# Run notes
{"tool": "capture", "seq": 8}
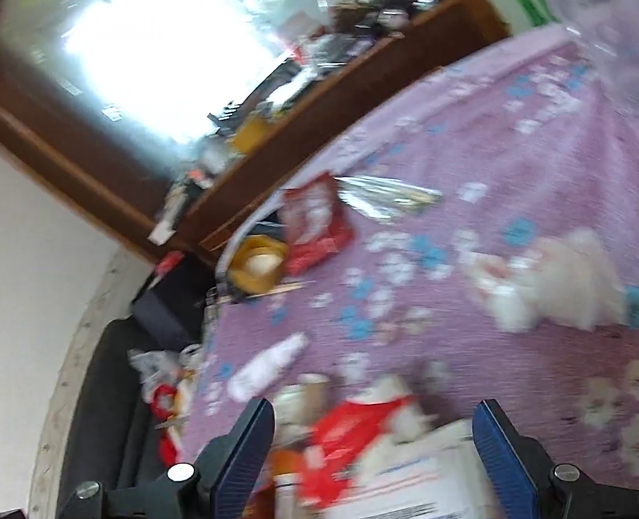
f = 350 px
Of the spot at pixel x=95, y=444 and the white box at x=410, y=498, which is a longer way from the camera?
the spot at pixel x=95, y=444

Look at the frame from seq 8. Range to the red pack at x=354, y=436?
around 0.161 m

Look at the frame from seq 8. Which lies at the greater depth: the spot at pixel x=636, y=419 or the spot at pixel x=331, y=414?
the spot at pixel x=331, y=414

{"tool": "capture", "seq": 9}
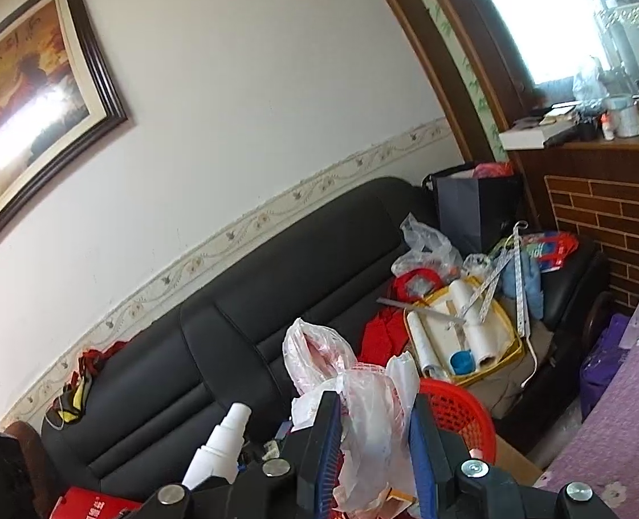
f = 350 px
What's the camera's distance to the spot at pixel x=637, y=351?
around 0.248 m

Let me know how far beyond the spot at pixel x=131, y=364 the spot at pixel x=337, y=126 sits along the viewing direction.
around 0.347 m

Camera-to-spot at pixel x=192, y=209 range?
around 1.253 m

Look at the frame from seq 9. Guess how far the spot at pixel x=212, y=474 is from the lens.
around 0.173 m

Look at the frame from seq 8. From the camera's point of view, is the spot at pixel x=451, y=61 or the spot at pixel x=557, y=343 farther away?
the spot at pixel x=451, y=61

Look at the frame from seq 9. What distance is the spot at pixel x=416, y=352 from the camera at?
around 0.813 m

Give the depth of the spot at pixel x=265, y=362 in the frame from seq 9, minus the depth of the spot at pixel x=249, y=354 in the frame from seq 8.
0.658 m

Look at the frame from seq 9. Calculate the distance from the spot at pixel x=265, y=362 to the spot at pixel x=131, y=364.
around 0.473 m

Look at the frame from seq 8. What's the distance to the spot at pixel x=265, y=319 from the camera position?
around 0.414 m

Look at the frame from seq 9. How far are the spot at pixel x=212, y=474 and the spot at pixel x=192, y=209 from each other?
around 1.198 m

